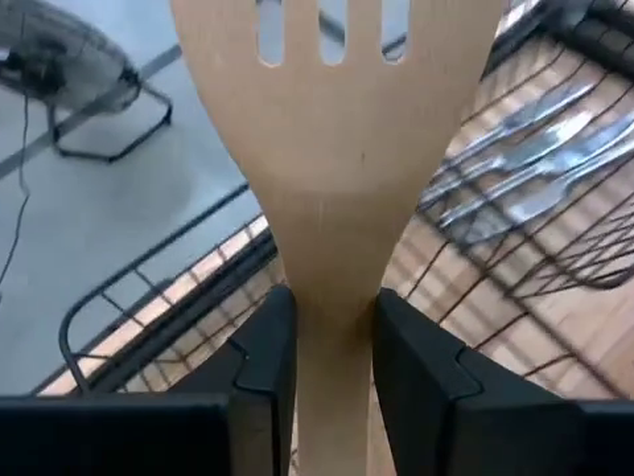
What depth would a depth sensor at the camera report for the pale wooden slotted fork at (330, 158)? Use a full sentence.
The pale wooden slotted fork at (330, 158) lies at roughly 87 mm from the camera.
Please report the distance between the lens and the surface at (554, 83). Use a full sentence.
The distance between the camera and the surface at (554, 83) comes out to 458 mm.
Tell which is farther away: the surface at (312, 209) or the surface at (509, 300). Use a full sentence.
Of the surface at (312, 209) and the surface at (509, 300), the camera is farther from the surface at (509, 300).
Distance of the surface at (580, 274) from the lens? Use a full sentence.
The photo places the surface at (580, 274) at a depth of 370 mm.
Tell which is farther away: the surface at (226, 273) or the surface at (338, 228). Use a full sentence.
Of the surface at (226, 273) and the surface at (338, 228), the more remote from the camera is the surface at (226, 273).
